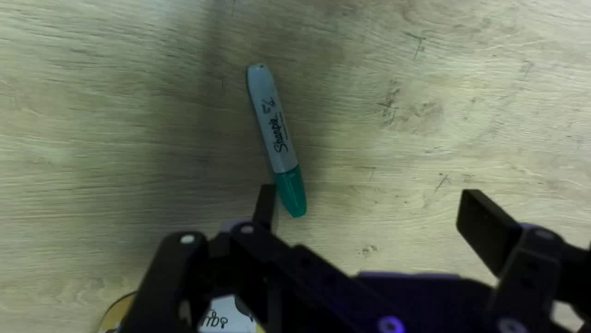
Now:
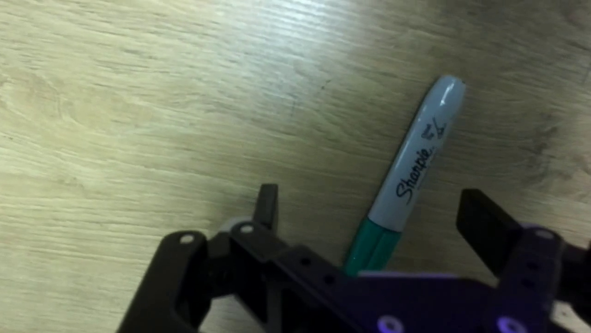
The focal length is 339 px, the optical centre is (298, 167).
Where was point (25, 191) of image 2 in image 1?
out of view
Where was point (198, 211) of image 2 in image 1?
[154, 170]
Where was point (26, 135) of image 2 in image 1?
out of view
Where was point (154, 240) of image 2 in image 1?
[122, 196]
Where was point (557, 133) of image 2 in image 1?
[399, 92]
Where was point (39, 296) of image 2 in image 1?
[24, 252]
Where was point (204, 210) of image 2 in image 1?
[160, 169]
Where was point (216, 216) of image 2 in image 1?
[169, 172]
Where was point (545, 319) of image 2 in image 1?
on the gripper
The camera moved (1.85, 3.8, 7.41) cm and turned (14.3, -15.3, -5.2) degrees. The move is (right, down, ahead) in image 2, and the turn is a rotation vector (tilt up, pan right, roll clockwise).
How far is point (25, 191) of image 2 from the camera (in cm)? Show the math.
In image 1: out of view, so can't triangulate
Estimated depth ≈ 20.0 cm
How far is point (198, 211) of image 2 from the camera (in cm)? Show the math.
In image 1: (154, 170)
Lens distortion: small
Without the rotation = (154, 170) rotated by (-14.3, 15.3, 5.2) degrees = (246, 245)
Shift in x = 246 - 198 = 48 px
Pixels from centre = 246 - 298 = -52 px
Depth = (focal length × move right - pixels from centre × move ahead) / shift = (339 × 1.85 - (-52) × 7.41) / 48 = (627.15 - (-385.32)) / 48 = 1012.47 / 48 = 21.1 cm
